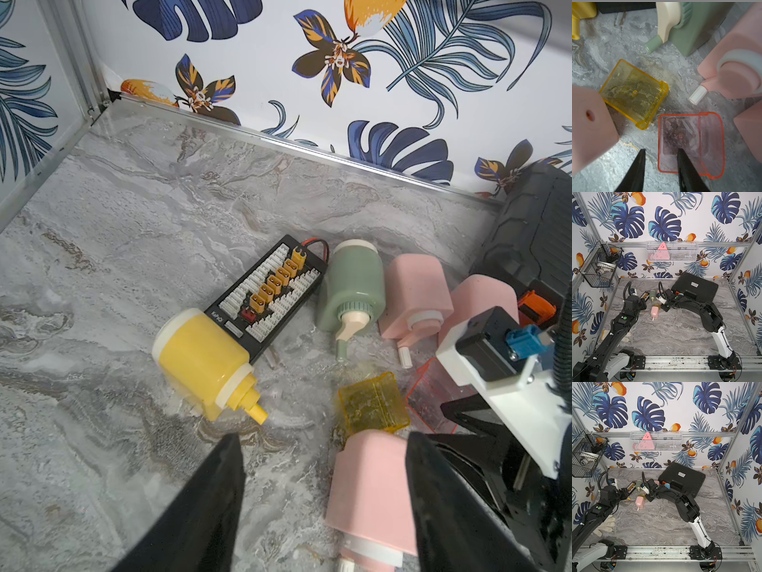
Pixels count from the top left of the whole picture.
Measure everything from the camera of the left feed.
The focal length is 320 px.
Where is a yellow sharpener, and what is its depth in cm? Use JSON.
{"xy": [206, 368], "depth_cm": 23.0}
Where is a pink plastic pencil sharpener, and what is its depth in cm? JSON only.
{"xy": [369, 490], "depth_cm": 21.8}
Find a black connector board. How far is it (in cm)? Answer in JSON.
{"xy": [270, 292], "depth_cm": 33.7}
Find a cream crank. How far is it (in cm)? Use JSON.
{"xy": [355, 320], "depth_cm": 29.8}
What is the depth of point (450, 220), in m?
0.504
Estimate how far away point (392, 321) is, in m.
0.335
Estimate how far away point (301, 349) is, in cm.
33.9
